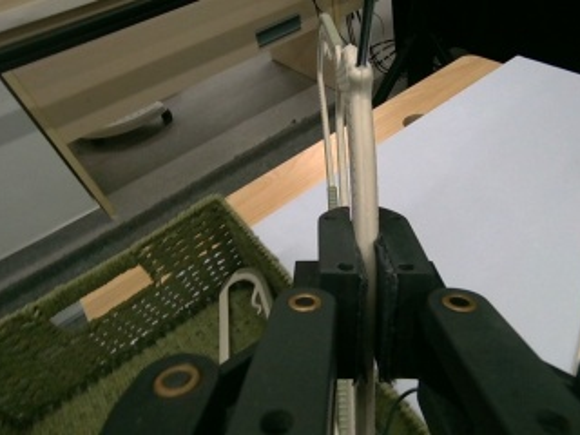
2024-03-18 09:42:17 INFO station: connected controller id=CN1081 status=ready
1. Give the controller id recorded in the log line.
The controller id is CN1081.
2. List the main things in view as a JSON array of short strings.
["black gripper", "white hangers", "green woven basket", "white sheet on the table", "wooden table edge", "cables", "drawer or cabinet front"]
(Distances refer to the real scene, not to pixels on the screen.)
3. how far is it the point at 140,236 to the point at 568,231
1326 mm
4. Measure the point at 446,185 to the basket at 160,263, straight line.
354 mm
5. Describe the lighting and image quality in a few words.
Dim indoor light, slightly soft and grainy
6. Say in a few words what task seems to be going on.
Picking up a hanger from a basket
